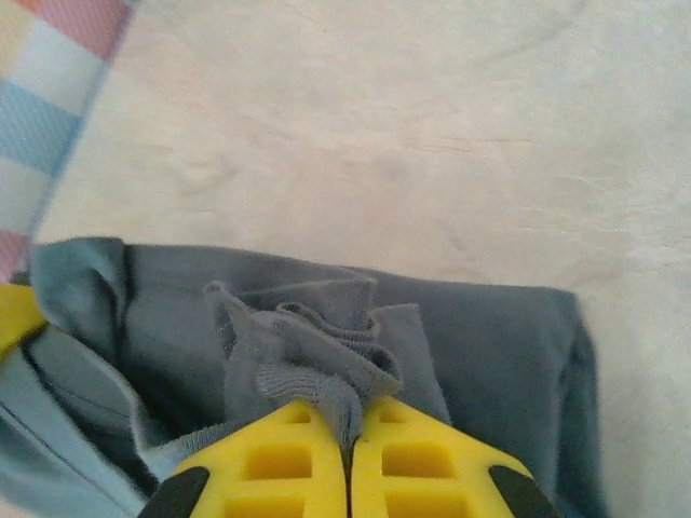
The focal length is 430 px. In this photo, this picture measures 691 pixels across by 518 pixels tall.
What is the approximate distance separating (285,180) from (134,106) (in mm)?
269

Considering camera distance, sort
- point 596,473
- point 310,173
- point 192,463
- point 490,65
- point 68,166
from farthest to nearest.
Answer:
point 68,166 > point 310,173 > point 490,65 > point 596,473 > point 192,463

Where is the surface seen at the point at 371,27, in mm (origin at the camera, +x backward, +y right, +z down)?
(-289, 22, -160)

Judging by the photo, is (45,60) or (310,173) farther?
(45,60)

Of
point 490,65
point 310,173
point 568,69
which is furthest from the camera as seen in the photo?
point 310,173

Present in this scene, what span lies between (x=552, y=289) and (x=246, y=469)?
15.4 cm

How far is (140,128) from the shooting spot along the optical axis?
0.431m

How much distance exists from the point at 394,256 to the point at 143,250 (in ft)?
0.409

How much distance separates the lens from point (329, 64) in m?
0.302

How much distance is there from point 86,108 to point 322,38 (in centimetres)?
37.1

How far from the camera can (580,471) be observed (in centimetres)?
15.3

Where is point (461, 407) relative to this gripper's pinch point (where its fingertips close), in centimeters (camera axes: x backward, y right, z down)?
(-7.8, 4.7, 2.4)

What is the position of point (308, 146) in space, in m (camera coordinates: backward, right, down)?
(-0.290, -0.022, -0.078)

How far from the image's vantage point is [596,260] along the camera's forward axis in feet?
0.579

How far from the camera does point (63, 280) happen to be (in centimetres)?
19.2

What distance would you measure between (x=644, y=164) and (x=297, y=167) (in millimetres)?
195

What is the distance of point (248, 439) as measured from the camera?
0.072m

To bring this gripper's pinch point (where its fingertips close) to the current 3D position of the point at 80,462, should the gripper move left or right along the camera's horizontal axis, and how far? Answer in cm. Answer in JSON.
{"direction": "left", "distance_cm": 10.9}

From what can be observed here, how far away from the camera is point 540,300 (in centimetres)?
17.4

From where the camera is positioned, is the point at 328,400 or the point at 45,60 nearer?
the point at 328,400

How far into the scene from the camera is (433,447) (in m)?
0.070

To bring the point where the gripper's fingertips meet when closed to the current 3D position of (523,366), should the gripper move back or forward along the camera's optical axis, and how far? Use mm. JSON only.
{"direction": "forward", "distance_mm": 73}

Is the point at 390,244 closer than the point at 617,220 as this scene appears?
No

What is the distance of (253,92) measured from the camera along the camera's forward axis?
0.343m

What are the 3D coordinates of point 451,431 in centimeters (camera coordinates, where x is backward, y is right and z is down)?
(-7.4, 1.9, 3.0)

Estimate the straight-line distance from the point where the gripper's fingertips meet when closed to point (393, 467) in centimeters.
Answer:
2.2
